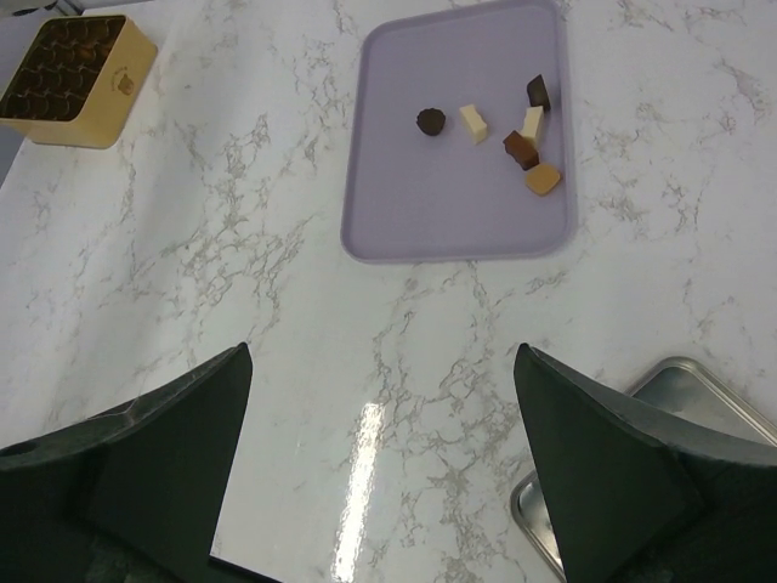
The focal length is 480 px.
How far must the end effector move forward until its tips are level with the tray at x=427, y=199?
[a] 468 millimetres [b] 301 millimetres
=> b
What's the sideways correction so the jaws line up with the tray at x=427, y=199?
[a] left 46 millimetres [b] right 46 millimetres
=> b
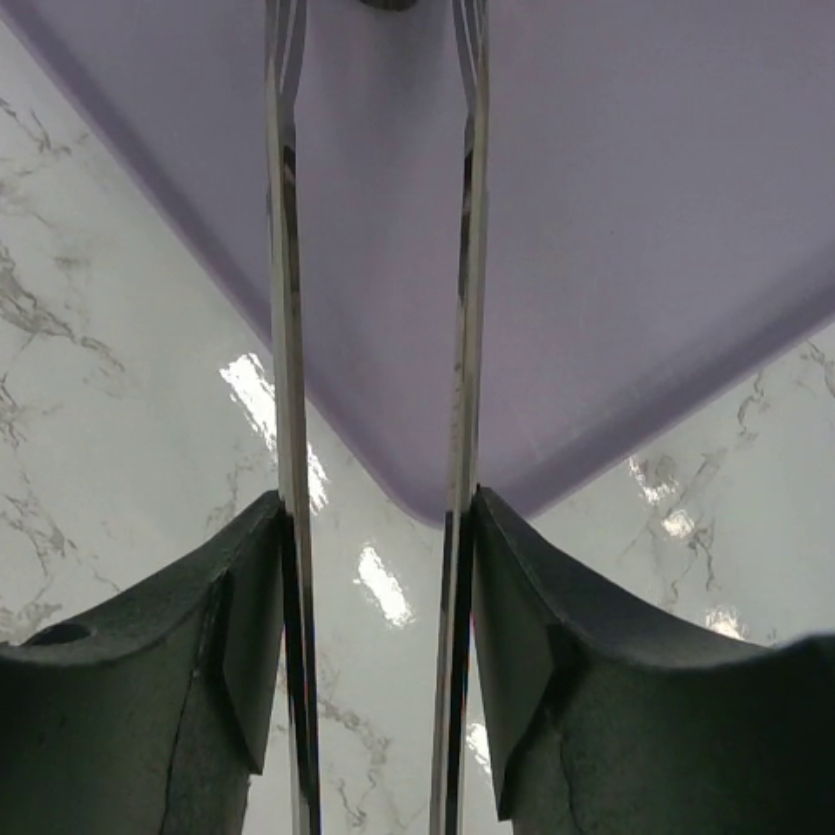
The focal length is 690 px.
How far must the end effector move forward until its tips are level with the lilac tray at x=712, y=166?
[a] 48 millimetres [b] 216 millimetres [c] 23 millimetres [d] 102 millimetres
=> d
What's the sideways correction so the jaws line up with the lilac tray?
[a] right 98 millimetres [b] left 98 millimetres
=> a
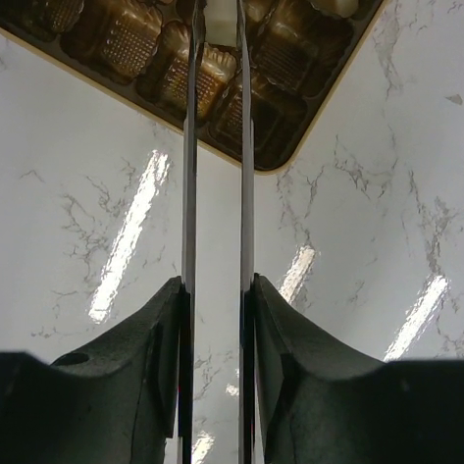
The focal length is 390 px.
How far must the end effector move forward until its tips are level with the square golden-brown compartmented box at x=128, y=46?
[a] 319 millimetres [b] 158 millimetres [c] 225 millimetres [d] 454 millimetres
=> b
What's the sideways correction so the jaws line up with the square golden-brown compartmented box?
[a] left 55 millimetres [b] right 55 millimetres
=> a
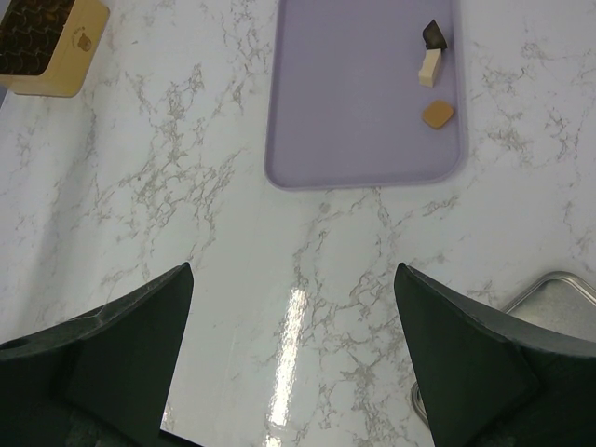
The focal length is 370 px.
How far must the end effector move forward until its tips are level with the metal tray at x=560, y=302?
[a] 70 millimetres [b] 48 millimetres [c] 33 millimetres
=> a
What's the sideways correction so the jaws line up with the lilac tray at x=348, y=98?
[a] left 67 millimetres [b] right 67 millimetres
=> b
